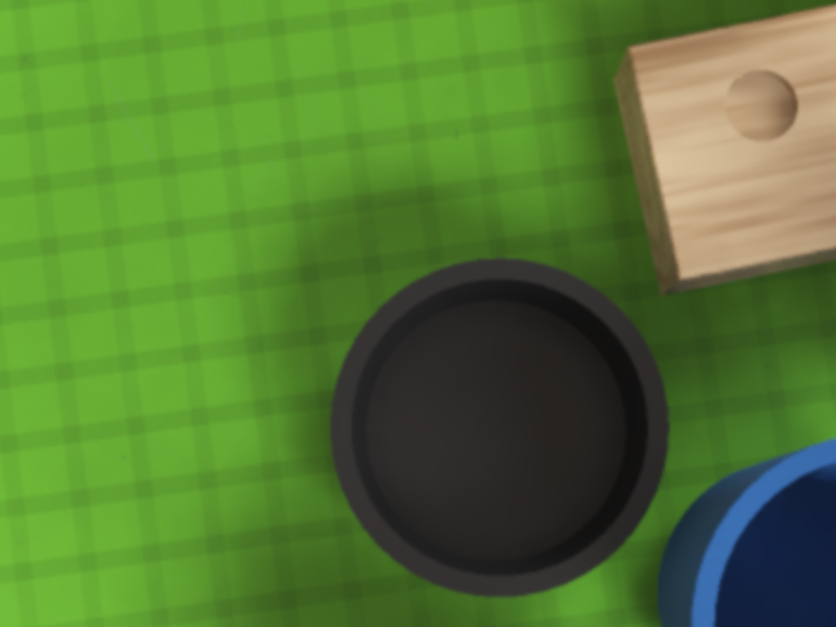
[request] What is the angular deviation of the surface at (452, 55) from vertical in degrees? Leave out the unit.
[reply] 90
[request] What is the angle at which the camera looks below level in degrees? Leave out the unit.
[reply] 83
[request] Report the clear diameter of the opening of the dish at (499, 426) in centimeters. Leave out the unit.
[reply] 6.8
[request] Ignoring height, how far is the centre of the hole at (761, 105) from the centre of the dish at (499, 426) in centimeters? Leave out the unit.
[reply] 9.7
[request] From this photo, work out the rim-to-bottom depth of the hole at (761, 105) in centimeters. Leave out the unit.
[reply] 0.4
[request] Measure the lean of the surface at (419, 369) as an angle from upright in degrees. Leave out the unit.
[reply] 90
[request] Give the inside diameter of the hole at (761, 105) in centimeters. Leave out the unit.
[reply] 1.7
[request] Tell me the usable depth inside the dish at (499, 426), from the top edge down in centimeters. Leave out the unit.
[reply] 2.4
